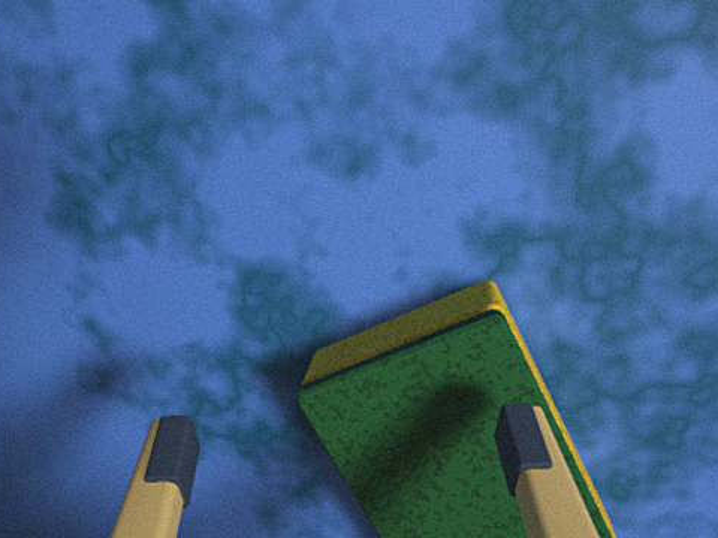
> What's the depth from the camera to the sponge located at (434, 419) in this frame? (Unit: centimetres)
about 15.4 centimetres
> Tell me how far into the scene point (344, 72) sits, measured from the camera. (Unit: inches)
about 6.1 inches
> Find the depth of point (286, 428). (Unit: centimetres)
about 19.5 centimetres
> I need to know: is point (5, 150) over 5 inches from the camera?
yes
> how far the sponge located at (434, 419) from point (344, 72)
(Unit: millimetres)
about 97 millimetres
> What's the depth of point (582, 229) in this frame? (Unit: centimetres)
about 16.0 centimetres
